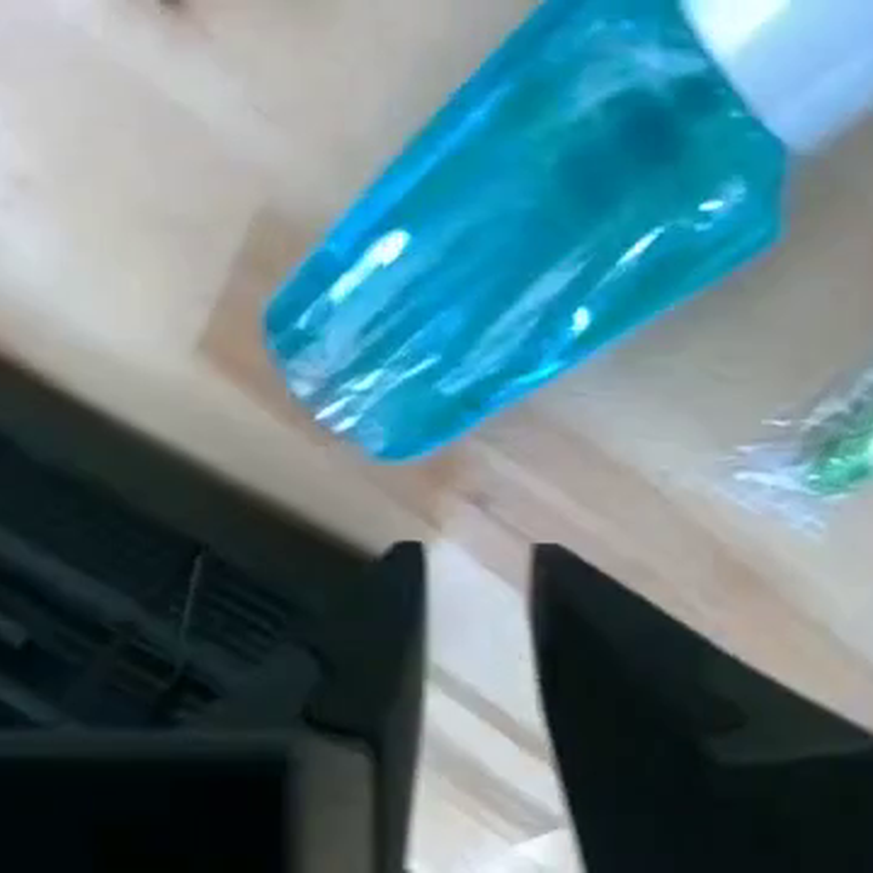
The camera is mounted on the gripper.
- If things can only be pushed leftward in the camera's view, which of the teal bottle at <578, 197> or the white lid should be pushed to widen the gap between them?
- The teal bottle
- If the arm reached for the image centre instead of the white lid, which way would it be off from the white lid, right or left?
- Left
